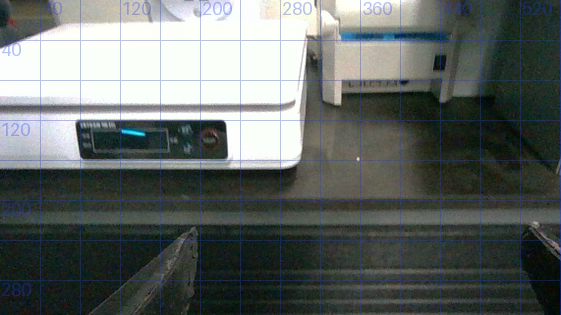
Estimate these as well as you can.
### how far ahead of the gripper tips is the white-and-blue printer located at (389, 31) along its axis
0.42 m

